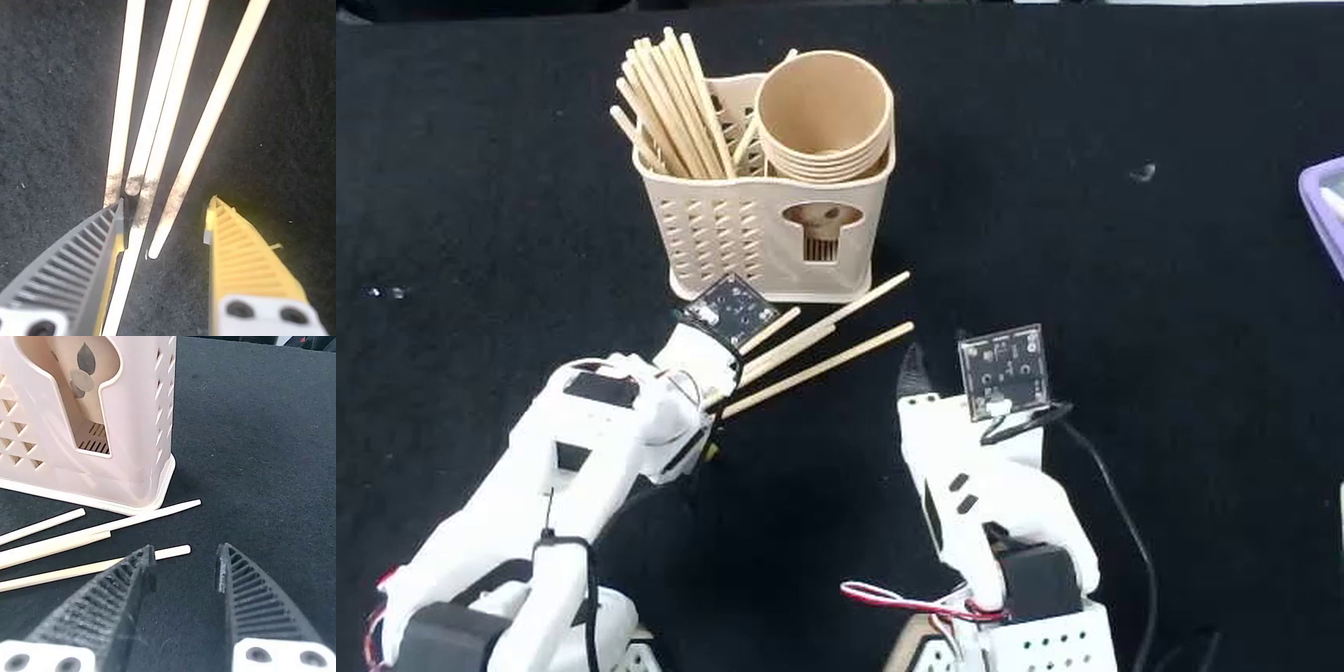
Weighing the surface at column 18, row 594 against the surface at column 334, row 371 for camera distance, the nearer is the surface at column 18, row 594.
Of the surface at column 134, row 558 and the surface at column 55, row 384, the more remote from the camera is the surface at column 55, row 384.
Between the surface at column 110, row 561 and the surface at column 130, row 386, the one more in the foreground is the surface at column 130, row 386.
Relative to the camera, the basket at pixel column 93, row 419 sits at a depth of 0.184m.
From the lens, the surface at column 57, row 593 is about 0.194m away.
